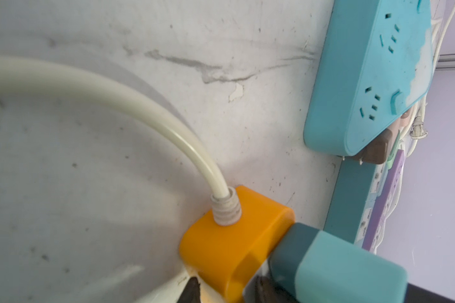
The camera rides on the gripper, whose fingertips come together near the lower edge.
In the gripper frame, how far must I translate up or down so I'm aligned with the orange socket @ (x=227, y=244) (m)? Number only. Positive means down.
-0.021

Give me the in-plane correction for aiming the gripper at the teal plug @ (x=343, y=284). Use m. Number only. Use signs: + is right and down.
+0.041, -0.018

